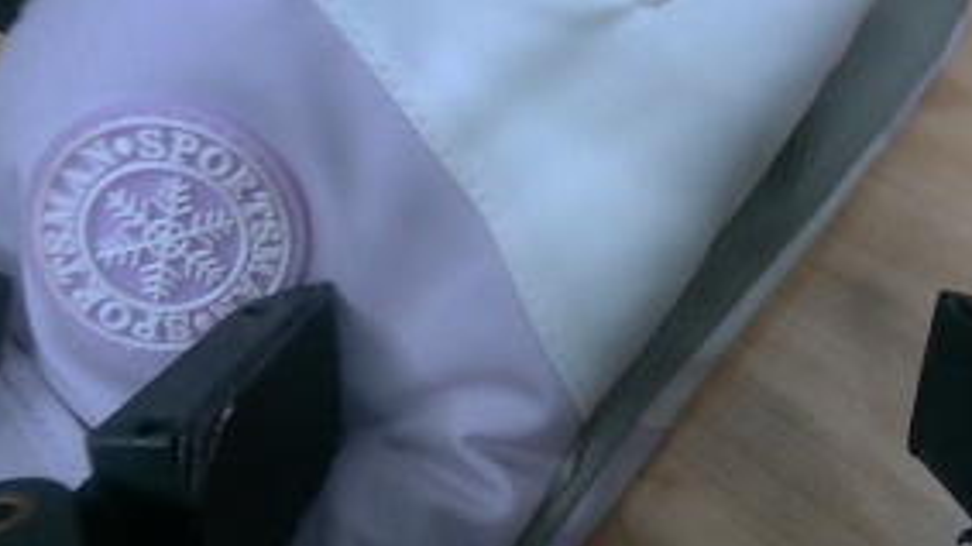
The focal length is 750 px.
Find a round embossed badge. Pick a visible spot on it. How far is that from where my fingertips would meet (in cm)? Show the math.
Where the fingertips would meet: pixel (610, 341), depth: about 11.2 cm
Round embossed badge: pixel (166, 221), depth: about 9.3 cm
Ahead = object depth - fingertip depth = 9.3 - 11.2 = -1.9 cm
Right of the fingertips: about -5.7 cm
Down from the fingertips: about -1.6 cm
Straight-line distance = sqrt(ahead^2 + right^2 + down^2) = sqrt((-1.9)^2 + (-5.7)^2 + (-1.6)^2) = 6.2 cm
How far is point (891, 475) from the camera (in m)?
0.116
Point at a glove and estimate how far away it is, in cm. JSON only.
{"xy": [437, 101], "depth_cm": 9.3}
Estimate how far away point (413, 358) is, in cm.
9.5
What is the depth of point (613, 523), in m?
0.118
